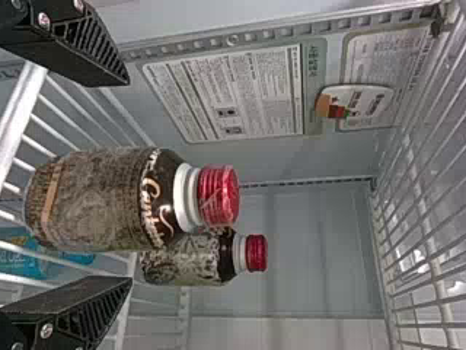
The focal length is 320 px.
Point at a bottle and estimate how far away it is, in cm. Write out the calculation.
Location: (121, 199)
Edge pixels: (129, 147), (132, 249)
Span in the image = √((132 - 129)² + (249 - 147)²) = 102 px
Physical span ≈ 6.2 cm
Depth = focal length · physical span / span in the image = 320 · 6.2 / 102 = 19.5 cm
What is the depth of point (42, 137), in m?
0.379
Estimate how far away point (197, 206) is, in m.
0.187
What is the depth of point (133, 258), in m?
0.316
